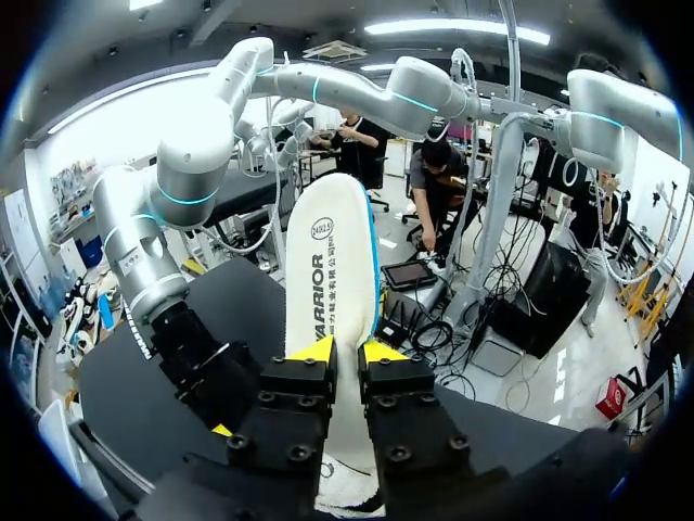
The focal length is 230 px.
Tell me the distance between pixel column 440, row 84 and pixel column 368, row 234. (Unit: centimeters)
45.2 centimeters
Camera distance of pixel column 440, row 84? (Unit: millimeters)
348 millimeters
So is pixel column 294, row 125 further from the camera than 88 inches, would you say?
no
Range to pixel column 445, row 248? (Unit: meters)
1.288 meters
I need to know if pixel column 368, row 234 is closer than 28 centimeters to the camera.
yes
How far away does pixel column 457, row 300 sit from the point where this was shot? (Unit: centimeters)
110.2 centimeters
